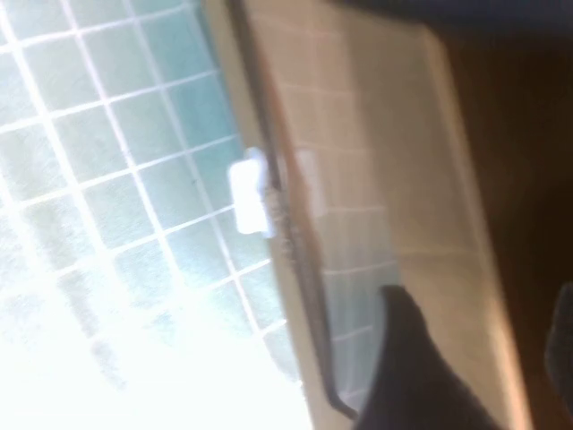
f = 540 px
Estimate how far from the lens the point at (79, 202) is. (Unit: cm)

Roughly 35.7 cm from the viewpoint.

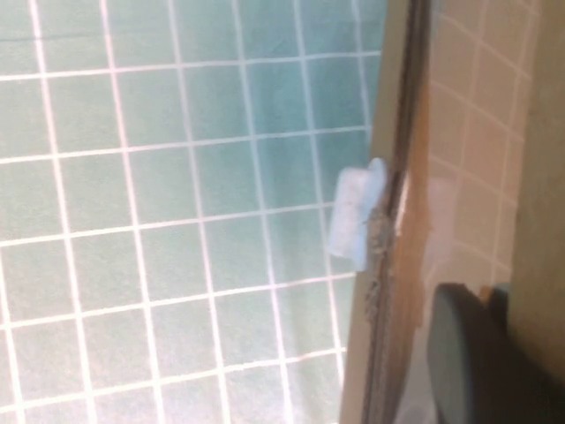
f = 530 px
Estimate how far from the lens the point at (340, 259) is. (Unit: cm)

Roughly 35.4 cm from the viewpoint.

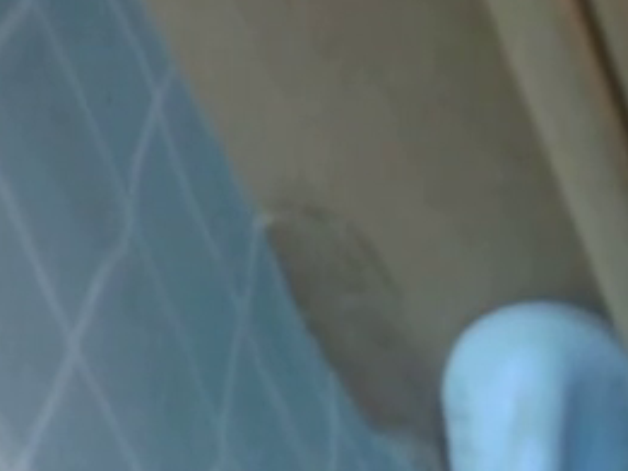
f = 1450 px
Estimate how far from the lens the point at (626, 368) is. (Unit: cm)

Roughly 10.2 cm from the viewpoint.

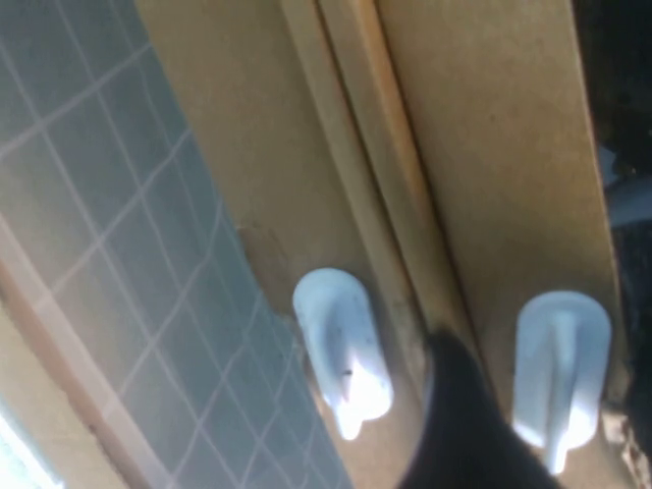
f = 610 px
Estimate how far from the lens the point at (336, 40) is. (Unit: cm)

Roughly 9.9 cm from the viewpoint.

